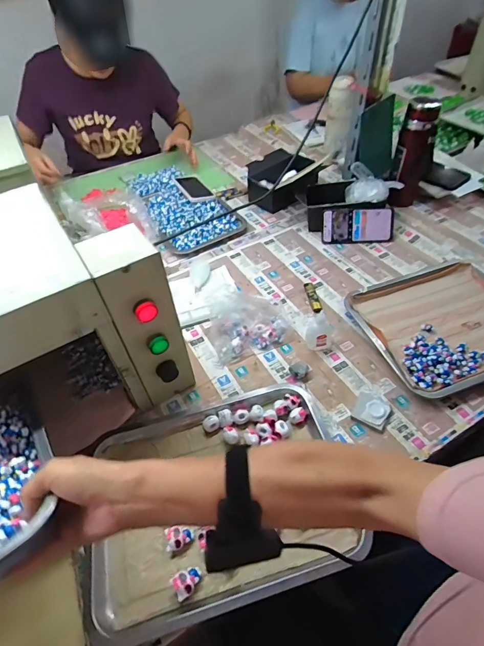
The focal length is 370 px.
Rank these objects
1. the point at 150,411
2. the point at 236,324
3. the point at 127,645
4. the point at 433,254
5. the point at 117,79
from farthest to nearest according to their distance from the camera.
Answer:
the point at 117,79 → the point at 433,254 → the point at 236,324 → the point at 150,411 → the point at 127,645

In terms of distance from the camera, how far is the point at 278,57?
1.89m

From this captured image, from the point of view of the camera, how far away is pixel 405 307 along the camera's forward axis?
720mm

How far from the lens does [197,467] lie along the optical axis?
0.32 meters

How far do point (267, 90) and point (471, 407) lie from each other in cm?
208.7

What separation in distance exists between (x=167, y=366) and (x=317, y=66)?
47.72 inches

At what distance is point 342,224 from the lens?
822mm

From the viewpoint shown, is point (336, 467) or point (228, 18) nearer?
point (336, 467)

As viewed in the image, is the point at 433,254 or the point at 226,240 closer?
the point at 433,254

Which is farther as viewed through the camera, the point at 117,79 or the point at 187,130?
the point at 187,130

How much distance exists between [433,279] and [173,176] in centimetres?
74.5

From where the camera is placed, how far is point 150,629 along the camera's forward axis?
407mm

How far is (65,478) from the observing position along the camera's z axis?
311 mm

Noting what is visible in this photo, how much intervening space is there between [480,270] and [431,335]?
19.1 cm

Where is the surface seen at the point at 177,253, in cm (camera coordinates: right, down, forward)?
(-15.5, -16.7, 87.7)

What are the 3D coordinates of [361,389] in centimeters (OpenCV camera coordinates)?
(19.7, 10.9, 60.3)

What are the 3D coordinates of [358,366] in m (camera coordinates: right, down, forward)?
(0.203, 0.075, 0.640)

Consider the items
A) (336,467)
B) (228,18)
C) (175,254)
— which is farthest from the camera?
(228,18)

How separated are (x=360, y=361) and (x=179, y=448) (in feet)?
1.11

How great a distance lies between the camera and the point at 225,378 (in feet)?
2.11

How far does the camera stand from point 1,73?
1600 mm

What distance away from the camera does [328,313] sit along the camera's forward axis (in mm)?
717

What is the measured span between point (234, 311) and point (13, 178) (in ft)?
1.45
